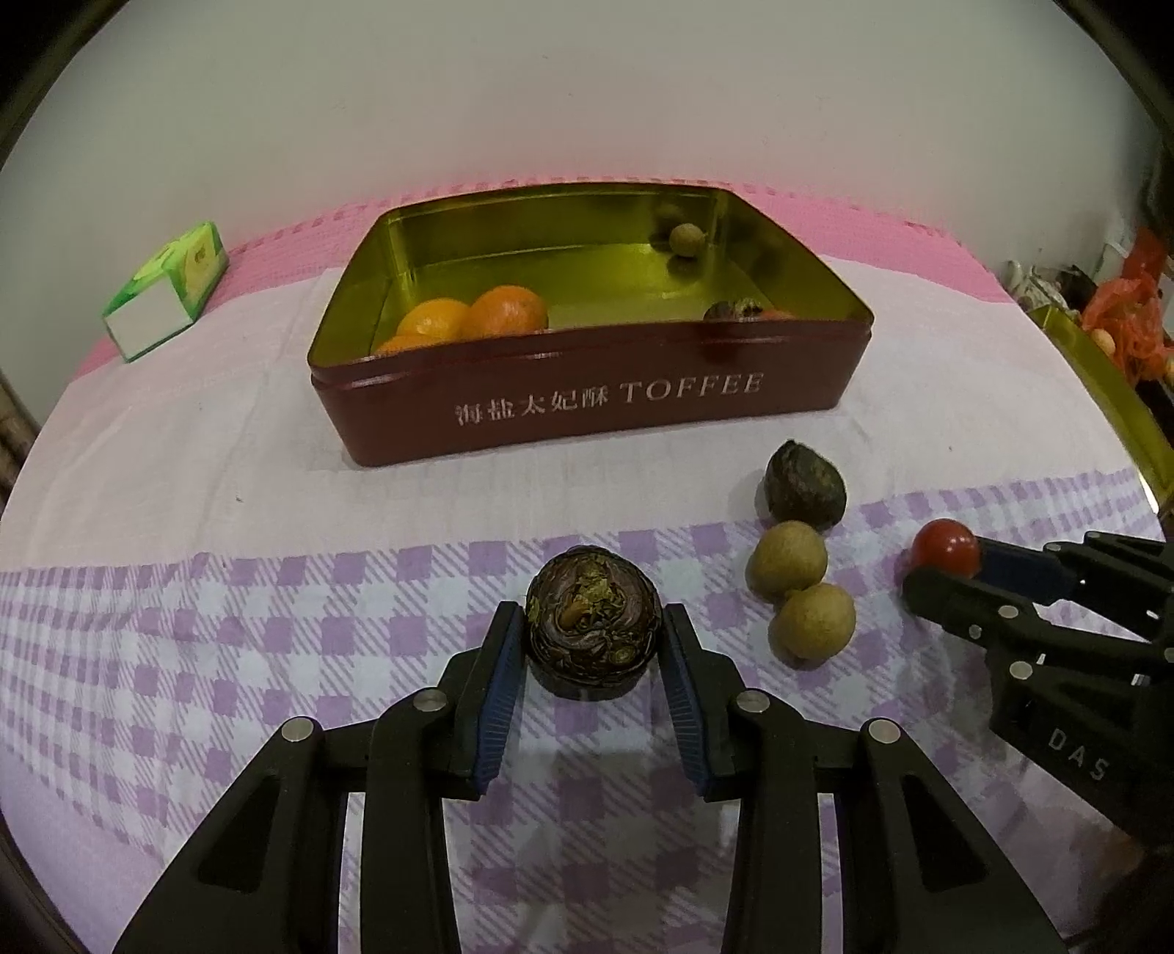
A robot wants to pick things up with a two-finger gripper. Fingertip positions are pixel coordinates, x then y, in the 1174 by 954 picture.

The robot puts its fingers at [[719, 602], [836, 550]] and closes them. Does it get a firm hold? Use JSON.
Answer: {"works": true}

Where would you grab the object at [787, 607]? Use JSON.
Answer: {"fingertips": [[734, 620], [845, 580]]}

